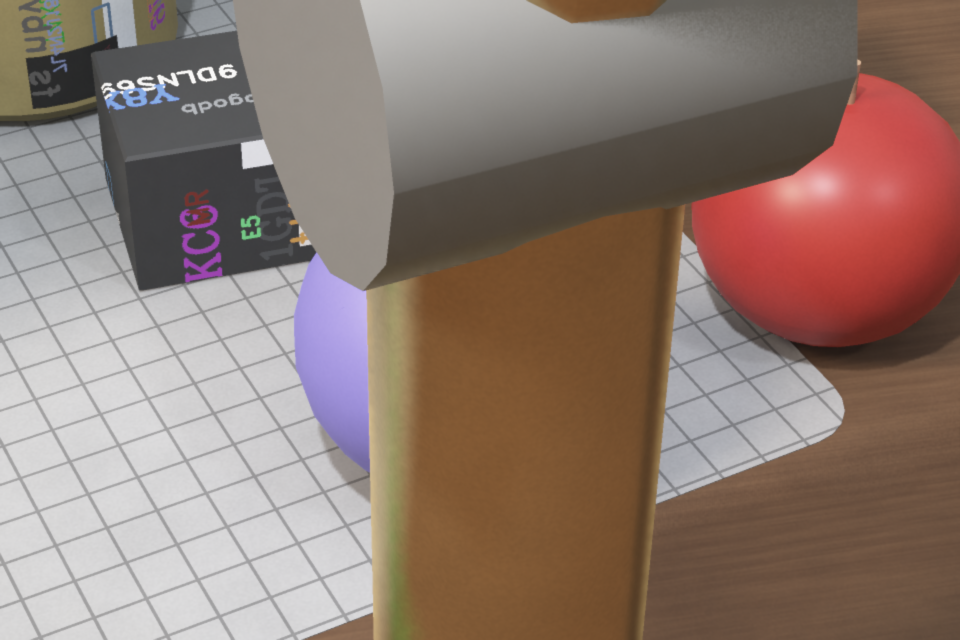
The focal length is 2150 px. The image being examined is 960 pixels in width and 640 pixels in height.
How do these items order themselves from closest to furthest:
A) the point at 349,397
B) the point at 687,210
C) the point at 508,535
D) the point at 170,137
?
the point at 508,535
the point at 349,397
the point at 170,137
the point at 687,210

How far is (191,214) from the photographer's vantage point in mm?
496

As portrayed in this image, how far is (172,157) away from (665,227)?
237 mm

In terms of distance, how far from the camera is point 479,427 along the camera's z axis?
277mm

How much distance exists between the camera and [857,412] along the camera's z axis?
479mm

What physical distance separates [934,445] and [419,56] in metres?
0.272

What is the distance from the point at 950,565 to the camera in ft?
1.455

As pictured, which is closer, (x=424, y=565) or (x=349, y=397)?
(x=424, y=565)

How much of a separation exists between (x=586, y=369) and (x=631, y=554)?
42mm

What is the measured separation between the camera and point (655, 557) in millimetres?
444

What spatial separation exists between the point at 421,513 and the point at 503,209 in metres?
0.065

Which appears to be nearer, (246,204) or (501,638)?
(501,638)

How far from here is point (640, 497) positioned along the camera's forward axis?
298 millimetres

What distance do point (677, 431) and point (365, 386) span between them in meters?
0.086

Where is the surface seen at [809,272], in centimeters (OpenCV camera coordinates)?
(7.1, -1.0, 46.1)

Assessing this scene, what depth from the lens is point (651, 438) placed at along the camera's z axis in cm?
29.3

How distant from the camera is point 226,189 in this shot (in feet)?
1.622

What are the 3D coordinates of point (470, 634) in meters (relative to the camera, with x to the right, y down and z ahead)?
(-0.001, 0.044, 0.303)

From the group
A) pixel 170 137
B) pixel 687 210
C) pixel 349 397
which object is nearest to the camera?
pixel 349 397

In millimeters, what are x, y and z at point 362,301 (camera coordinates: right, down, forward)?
(-23, -4, 417)

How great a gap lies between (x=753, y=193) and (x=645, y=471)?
17.8 cm

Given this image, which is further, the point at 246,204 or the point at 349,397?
the point at 246,204

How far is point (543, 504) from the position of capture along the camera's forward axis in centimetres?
28.5
